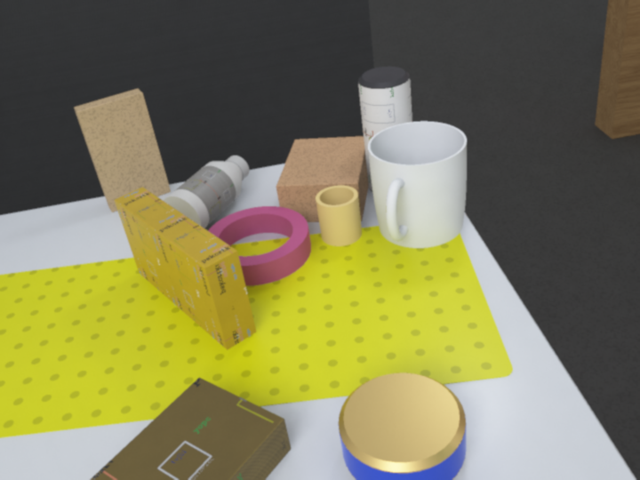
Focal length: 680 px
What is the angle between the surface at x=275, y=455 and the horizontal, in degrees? 90°
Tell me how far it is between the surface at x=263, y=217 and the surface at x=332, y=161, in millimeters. 100 millimeters
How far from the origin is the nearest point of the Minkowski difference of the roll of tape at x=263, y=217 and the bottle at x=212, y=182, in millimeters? 18 millimeters
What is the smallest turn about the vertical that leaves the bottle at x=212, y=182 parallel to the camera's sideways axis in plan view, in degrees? 63°
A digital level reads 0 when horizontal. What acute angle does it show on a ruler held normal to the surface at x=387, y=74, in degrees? 90°
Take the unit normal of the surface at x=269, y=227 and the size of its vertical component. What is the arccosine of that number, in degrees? 90°
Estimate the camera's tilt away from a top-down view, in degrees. 56°
